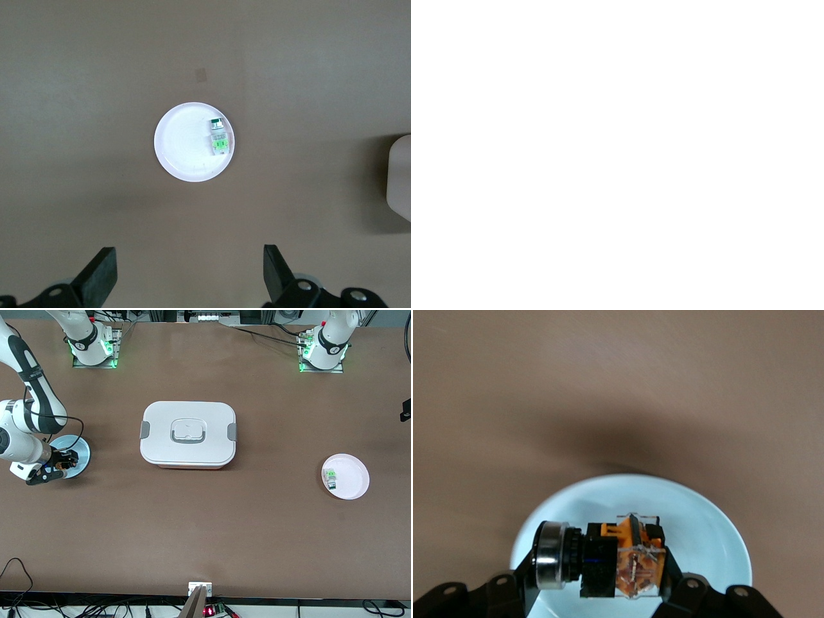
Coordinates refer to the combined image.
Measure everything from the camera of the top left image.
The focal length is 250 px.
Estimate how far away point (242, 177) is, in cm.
60.6
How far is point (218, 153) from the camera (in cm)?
59.0
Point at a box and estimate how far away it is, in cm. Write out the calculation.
Location: (399, 177)
Endpoints: (398, 138), (398, 213)
Size in the image = 213 − 138 = 75 px
Real size ≈ 17.5 cm
Distance from the camera = focal length × real size ÷ size in the image = 250 × 17.5 ÷ 75 = 58.3 cm
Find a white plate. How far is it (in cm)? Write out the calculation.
Location: (183, 145)
Endpoints: (154, 142), (234, 142)
Size in the image = 234 − 154 = 80 px
Real size ≈ 18.6 cm
Distance from the camera = focal length × real size ÷ size in the image = 250 × 18.6 ÷ 80 = 58.1 cm
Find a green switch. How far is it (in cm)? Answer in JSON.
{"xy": [218, 137], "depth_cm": 56.0}
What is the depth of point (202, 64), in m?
0.56
